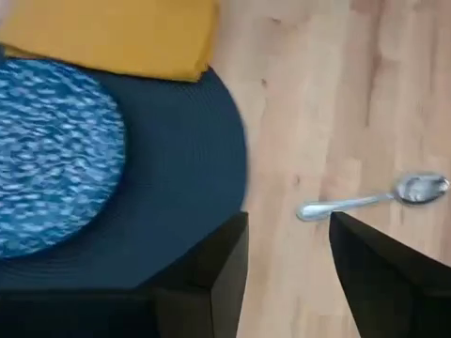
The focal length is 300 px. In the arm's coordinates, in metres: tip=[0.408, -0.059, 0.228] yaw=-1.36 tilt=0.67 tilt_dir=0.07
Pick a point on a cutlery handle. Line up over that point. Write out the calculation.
Cutlery handle: pixel (313, 210)
Where the gripper would land: (247, 252)
Gap right in the image ≈ 0.074 m
Gap up in the image ≈ 0.045 m
Image right, in the arm's axes = (cos(yaw), sin(yaw)) = (cos(-1.36), sin(-1.36)) = (0.209, -0.978)
Image up, in the arm's axes = (-sin(yaw), cos(yaw)) = (0.978, 0.209)
Move = gap right × image right + gap up × image up = 0.074 × (0.209, -0.978) + 0.045 × (0.978, 0.209) = (0.059, -0.063) m
New position = tip + move = (0.408, -0.059) + (0.059, -0.063) = (0.467, -0.122) m
Length of the move = √(0.059² + (-0.063)²) = 0.086 m
Already lined up (within 0.02 m)? 0.086 ≥ 0.02, so no
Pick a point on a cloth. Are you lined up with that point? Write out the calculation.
Cloth: pixel (142, 38)
Where the gripper would land: (247, 252)
Gap right in the image ≈ -0.133 m
Gap up in the image ≈ 0.251 m
Image right, in the arm's axes = (cos(yaw), sin(yaw)) = (cos(-1.36), sin(-1.36)) = (0.209, -0.978)
Image up, in the arm's axes = (-sin(yaw), cos(yaw)) = (0.978, 0.209)
Move = gap right × image right + gap up × image up = -0.133 × (0.209, -0.978) + 0.251 × (0.978, 0.209) = (0.218, 0.183) m
New position = tip + move = (0.408, -0.059) + (0.218, 0.183) = (0.626, 0.124) m
Length of the move = √(0.218² + 0.183²) = 0.285 m
Lined up (within 0.02 m)? 0.285 ≥ 0.02, so no
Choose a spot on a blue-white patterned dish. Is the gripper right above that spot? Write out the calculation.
Blue-white patterned dish: pixel (42, 128)
Where the gripper would land: (247, 252)
Gap right in the image ≈ -0.229 m
Gap up in the image ≈ 0.130 m
Image right, in the arm's axes = (cos(yaw), sin(yaw)) = (cos(-1.36), sin(-1.36)) = (0.209, -0.978)
Image up, in the arm's axes = (-sin(yaw), cos(yaw)) = (0.978, 0.209)
Move = gap right × image right + gap up × image up = -0.229 × (0.209, -0.978) + 0.130 × (0.978, 0.209) = (0.079, 0.251) m
New position = tip + move = (0.408, -0.059) + (0.079, 0.251) = (0.487, 0.192) m
Length of the move = √(0.079² + 0.251²) = 0.263 m
Lined up (within 0.02 m)? 0.263 ≥ 0.02, so no
